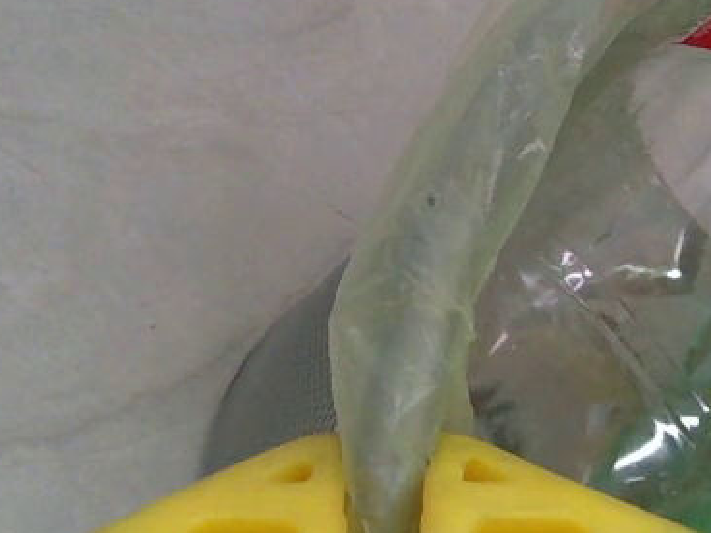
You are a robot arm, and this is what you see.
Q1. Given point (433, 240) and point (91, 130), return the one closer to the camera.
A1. point (433, 240)

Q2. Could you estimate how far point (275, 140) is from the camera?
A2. about 393 millimeters

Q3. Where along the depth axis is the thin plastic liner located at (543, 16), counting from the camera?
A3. about 95 millimeters

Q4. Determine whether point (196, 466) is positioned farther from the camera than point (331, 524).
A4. yes

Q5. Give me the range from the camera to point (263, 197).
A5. about 384 millimeters

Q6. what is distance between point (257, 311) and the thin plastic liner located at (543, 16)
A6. about 290 millimeters

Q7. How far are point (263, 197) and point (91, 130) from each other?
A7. about 89 millimeters

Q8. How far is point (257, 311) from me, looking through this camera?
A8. about 371 millimeters

